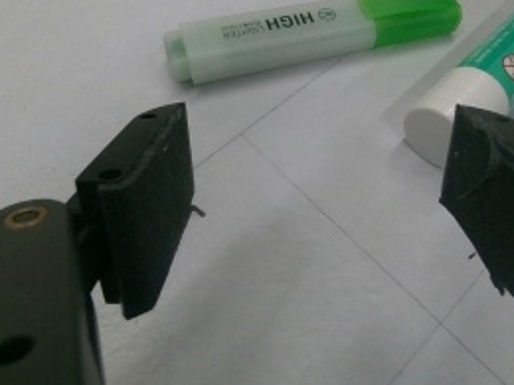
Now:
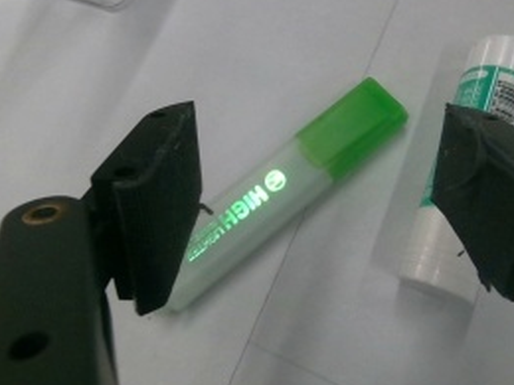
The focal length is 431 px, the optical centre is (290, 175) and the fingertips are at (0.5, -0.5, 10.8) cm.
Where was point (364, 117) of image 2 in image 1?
[424, 0]
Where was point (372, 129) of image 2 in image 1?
[429, 10]
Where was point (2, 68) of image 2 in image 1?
out of view
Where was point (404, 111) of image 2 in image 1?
[460, 12]
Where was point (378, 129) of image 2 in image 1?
[434, 14]
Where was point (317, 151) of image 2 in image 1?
[372, 7]
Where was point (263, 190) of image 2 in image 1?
[313, 17]
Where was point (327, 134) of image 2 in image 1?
[386, 0]
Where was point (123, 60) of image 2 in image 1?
out of view
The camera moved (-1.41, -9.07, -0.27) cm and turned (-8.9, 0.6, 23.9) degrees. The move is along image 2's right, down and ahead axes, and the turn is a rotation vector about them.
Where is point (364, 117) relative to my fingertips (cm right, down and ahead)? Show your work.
Same point in image 1: (424, 0)
Lens distortion: small
Corrected for the turn = (424, 0) rotated by (8.9, -0.6, -23.9) degrees = (327, -125)
Shift in y = -125 - 117 = -242 px
Pixels from centre = -125 - 175 = -300 px
Depth = (focal length * move down - pixels from centre * move ahead) / shift = (431 * (-9.07) - (-300) * (-0.27)) / (-242) = (-3909.17 - 81) / (-242) = -3990.17 / (-242) = 16.5 cm
Right of the camera = (x - centre x) * depth / focal length = (364 - 290) * 16.5 / 431 = 2.8 cm
Down from the camera = (y - centre y) * depth / focal length = (117 - 175) * 16.5 / 431 = -2.2 cm
From the fingertips = (right, down, depth) - fingertips = (2.8, -2.2, 16.5) - (0.5, -0.5, 10.8) = (2.3, -1.7, 5.7) cm
If I closed now, would that point be between the fingertips? no
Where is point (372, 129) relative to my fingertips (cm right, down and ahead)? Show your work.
Same point in image 1: (429, 10)
Lens distortion: small
Corrected for the turn = (429, 10) rotated by (8.9, -0.6, -23.9) degrees = (336, -116)
Shift in y = -116 - 129 = -245 px
Pixels from centre = -116 - 175 = -291 px
Depth = (focal length * move down - pixels from centre * move ahead) / shift = (431 * (-9.07) - (-291) * (-0.27)) / (-245) = (-3909.17 - 78.57) / (-245) = -3987.74 / (-245) = 16.3 cm
Right of the camera = (x - centre x) * depth / focal length = (372 - 290) * 16.3 / 431 = 3.1 cm
Down from the camera = (y - centre y) * depth / focal length = (129 - 175) * 16.3 / 431 = -1.7 cm
From the fingertips = (right, down, depth) - fingertips = (3.1, -1.7, 16.3) - (0.5, -0.5, 10.8) = (2.6, -1.2, 5.5) cm
If I closed now, would that point be between the fingertips? no
